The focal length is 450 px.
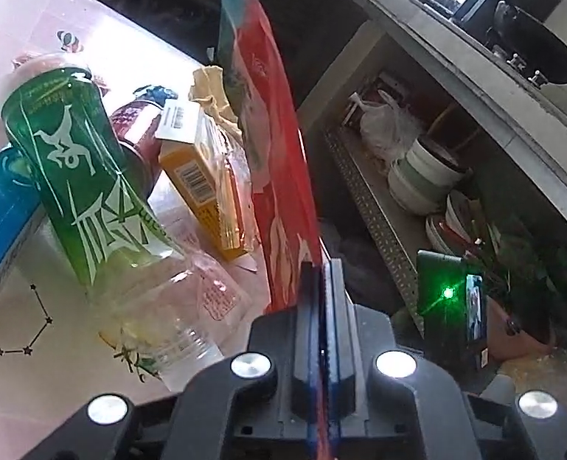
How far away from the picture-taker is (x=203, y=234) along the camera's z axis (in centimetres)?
38.6

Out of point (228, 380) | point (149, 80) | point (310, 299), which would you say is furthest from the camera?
point (149, 80)

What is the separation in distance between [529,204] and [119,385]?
3.854 feet

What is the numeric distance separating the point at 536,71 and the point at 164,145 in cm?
78.9

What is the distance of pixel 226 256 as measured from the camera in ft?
1.268

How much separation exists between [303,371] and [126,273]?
0.551ft

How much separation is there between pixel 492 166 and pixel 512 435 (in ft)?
4.539

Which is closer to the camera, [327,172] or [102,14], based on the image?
[102,14]

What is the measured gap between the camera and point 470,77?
30.41 inches

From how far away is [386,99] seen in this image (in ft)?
3.759

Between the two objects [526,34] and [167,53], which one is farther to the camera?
[526,34]

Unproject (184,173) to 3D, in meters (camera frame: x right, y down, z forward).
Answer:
(-0.073, -0.040, 0.328)

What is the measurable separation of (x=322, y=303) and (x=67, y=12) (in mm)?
586

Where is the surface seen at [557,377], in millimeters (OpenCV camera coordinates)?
(471, 276, 668)

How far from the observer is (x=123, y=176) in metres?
0.254

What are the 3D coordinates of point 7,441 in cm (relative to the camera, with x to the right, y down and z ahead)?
(-13.6, 10.9, 17.8)

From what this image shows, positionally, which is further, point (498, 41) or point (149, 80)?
point (498, 41)

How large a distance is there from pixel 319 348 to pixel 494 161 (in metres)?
1.379

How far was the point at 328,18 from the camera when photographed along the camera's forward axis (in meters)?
1.512

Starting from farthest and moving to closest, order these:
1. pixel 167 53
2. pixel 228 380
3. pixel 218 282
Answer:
pixel 167 53 > pixel 218 282 > pixel 228 380

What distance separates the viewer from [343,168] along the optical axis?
1.150 metres

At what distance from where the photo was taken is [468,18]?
45.65 inches

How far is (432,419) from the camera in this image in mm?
67
